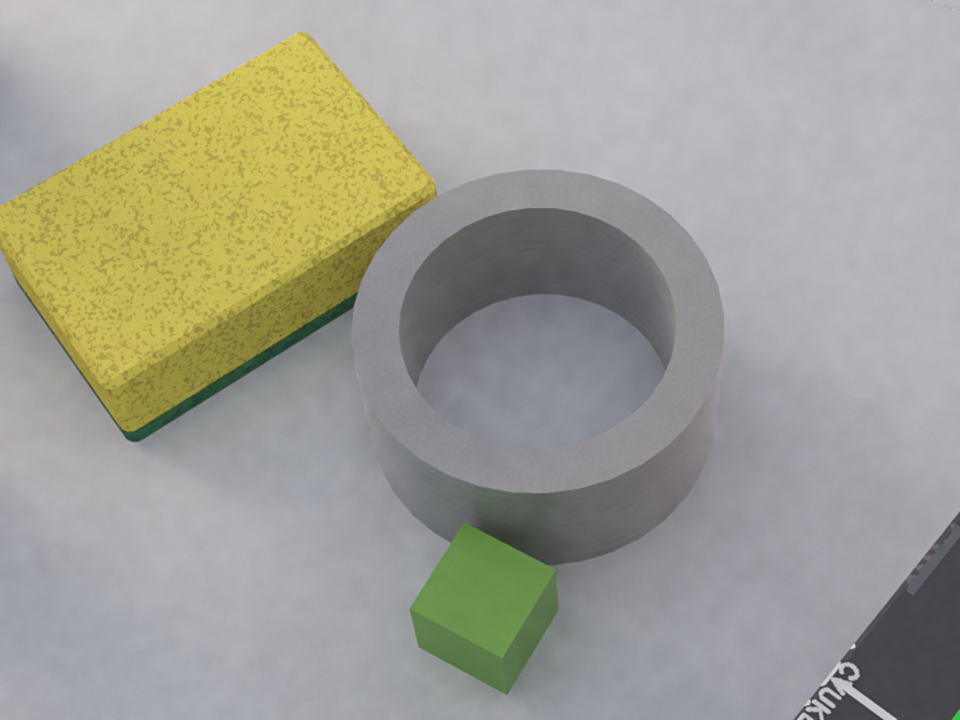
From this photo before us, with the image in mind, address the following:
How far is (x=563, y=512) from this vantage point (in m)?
0.549

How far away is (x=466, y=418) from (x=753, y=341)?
0.088 m

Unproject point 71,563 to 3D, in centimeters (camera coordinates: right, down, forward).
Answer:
(-11.7, 5.8, 58.8)

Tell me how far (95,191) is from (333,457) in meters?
0.106

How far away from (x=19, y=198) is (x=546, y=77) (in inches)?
6.78

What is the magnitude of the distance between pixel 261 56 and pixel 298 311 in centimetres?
8.2

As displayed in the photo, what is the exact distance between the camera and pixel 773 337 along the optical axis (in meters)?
0.610

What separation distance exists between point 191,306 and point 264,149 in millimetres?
56

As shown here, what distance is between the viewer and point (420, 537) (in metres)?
0.586

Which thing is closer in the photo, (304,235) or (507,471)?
(507,471)

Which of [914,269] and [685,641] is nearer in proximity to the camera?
[685,641]

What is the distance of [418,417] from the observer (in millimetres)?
550

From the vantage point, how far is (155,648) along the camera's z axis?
0.574m

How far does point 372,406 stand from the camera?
553 mm

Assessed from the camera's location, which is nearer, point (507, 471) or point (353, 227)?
point (507, 471)

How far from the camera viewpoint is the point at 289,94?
61.9 cm

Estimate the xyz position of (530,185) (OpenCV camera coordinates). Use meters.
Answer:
(0.014, -0.050, 0.584)

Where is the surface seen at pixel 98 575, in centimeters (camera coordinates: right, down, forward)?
(-10.9, 6.1, 58.6)

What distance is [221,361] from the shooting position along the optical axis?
59.9cm

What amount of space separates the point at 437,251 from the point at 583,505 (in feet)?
0.280

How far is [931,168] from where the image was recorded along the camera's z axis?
636mm
